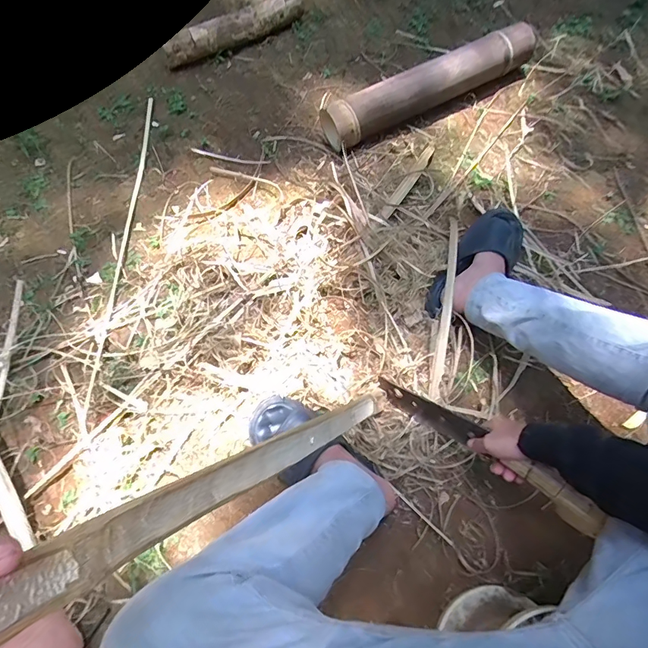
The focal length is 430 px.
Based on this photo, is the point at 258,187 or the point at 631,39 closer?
the point at 258,187

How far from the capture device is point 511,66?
3.664ft

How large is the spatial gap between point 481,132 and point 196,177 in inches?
28.12

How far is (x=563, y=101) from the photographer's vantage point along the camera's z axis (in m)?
1.162

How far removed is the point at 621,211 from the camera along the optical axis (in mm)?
937

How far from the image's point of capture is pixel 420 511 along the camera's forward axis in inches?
27.62

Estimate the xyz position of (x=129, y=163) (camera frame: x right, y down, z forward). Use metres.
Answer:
(-0.483, -0.398, 1.060)

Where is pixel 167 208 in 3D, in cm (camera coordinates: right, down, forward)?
(-36.4, -26.8, 99.1)

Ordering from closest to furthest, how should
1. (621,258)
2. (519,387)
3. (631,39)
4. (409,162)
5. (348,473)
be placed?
(348,473)
(519,387)
(621,258)
(409,162)
(631,39)

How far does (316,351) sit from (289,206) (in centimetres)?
34.7

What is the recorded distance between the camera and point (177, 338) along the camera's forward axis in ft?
2.694

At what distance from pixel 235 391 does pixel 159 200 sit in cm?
53.0

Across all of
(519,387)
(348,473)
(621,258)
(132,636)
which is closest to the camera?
(132,636)

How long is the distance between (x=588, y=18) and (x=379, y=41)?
2.200 ft

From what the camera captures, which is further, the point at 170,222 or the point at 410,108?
the point at 410,108

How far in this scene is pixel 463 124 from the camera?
1.098 meters

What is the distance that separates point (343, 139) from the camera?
983mm

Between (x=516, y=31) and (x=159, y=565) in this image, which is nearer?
(x=159, y=565)

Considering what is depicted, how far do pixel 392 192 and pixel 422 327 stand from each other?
351 millimetres

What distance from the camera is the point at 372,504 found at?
60.4 centimetres

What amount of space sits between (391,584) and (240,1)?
1.663m

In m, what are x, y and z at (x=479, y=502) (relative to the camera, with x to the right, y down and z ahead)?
(0.260, 0.297, 0.711)

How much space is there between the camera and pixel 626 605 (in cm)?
38.9
